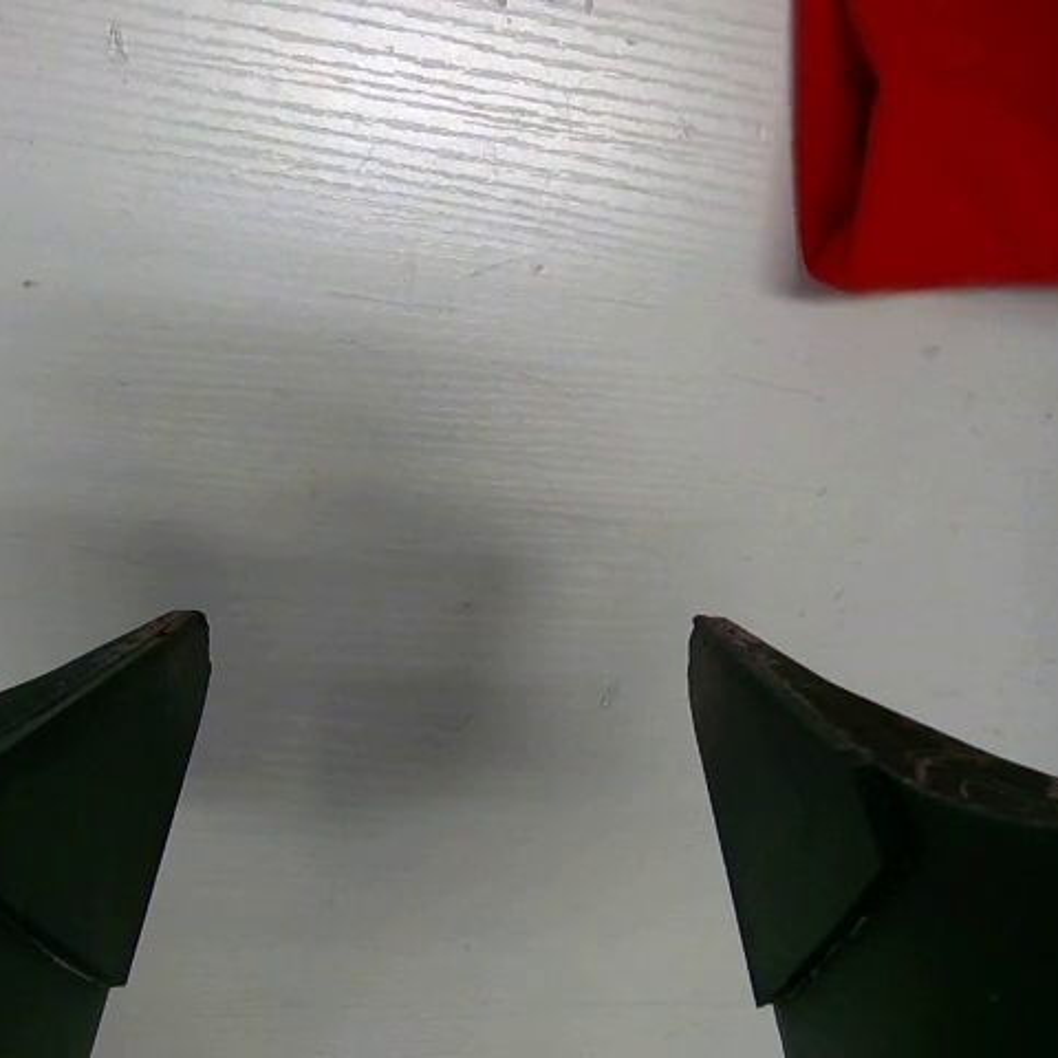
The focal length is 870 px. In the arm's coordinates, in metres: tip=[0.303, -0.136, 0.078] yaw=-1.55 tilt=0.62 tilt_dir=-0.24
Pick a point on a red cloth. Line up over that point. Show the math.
Red cloth: pixel (988, 142)
Going straight down, the gripper lands at: (407, 527)
Gap right in the picture ~ 0.134 m
Gap up in the picture ~ 0.089 m
Picture right, in the arm's axes = (cos(yaw), sin(yaw)) = (cos(-1.55), sin(-1.55)) = (0.021, -1.000)
Picture up, in the arm's axes = (-sin(yaw), cos(yaw)) = (1.000, 0.021)
Move = gap right * picture right + gap up * picture up = 0.134 * (0.021, -1.000) + 0.089 * (1.000, 0.021) = (0.092, -0.132) m
Goal = tip + move = (0.303, -0.136) + (0.092, -0.132) = (0.395, -0.268) m
Length of the move = sqrt(0.092**2 + (-0.132)**2) = 0.161 m
Lined up to begin with (within 0.02 m)? 0.161 >= 0.02, so no
